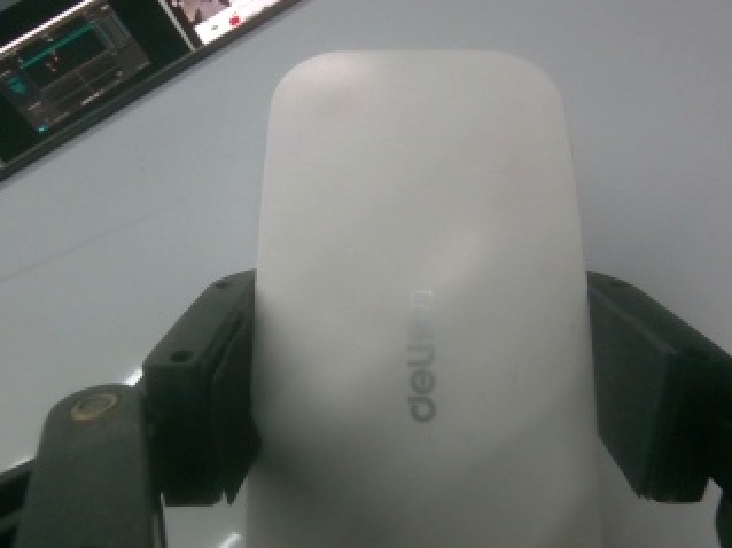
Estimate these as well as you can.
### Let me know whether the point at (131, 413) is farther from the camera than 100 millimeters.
nope

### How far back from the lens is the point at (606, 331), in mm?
85 millimeters

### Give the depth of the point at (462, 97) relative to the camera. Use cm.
10.8 centimeters

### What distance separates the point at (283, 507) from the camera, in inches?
3.3 inches

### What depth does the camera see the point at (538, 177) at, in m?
0.098 meters

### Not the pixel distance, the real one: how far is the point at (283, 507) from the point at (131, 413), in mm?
33 millimeters

